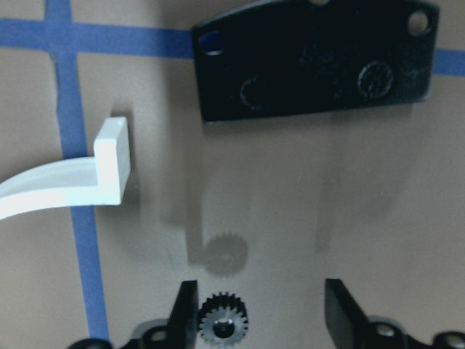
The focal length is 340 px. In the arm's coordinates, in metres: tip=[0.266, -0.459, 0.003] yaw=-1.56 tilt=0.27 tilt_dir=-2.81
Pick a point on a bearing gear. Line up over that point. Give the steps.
Bearing gear: at (223, 326)
Spot straight below the gripper: (256, 278)
Gap right in the picture ≈ -0.018 m
Gap up in the picture ≈ -0.005 m
Picture right, in the arm's axes = (cos(yaw), sin(yaw)) = (cos(-1.56), sin(-1.56)) = (0.011, -1.000)
Picture up, in the arm's axes = (-sin(yaw), cos(yaw)) = (1.000, 0.011)
Move = gap right · picture right + gap up · picture up = -0.018 · (0.011, -1.000) + (-0.005) · (1.000, 0.011) = (-0.005, 0.018) m
Goal = tip + move = (0.266, -0.459) + (-0.005, 0.018) = (0.261, -0.441) m
Distance to move = √((-0.005)² + 0.018²) = 0.019 m
Lined up before moving (within 0.02 m)? 0.019 < 0.02, so yes
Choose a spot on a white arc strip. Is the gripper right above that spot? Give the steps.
White arc strip: at (72, 179)
Spot straight below the gripper: (256, 278)
Gap right in the picture ≈ -0.071 m
Gap up in the picture ≈ 0.068 m
Picture right, in the arm's axes = (cos(yaw), sin(yaw)) = (cos(-1.56), sin(-1.56)) = (0.011, -1.000)
Picture up, in the arm's axes = (-sin(yaw), cos(yaw)) = (1.000, 0.011)
Move = gap right · picture right + gap up · picture up = -0.071 · (0.011, -1.000) + 0.068 · (1.000, 0.011) = (0.067, 0.072) m
Goal = tip + move = (0.266, -0.459) + (0.067, 0.072) = (0.333, -0.387) m
Distance to move = √(0.067² + 0.072²) = 0.098 m
Lined up (within 0.02 m)? 0.098 ≥ 0.02, so no
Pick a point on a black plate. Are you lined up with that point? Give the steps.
Black plate: at (313, 62)
Spot straight below the gripper: (256, 278)
Gap right in the picture ≈ 0.018 m
Gap up in the picture ≈ 0.106 m
Picture right, in the arm's axes = (cos(yaw), sin(yaw)) = (cos(-1.56), sin(-1.56)) = (0.011, -1.000)
Picture up, in the arm's axes = (-sin(yaw), cos(yaw)) = (1.000, 0.011)
Move = gap right · picture right + gap up · picture up = 0.018 · (0.011, -1.000) + 0.106 · (1.000, 0.011) = (0.106, -0.017) m
Goal = tip + move = (0.266, -0.459) + (0.106, -0.017) = (0.372, -0.476) m
Distance to move = √(0.106² + (-0.017)²) = 0.107 m
Lined up (within 0.02 m)? 0.107 ≥ 0.02, so no
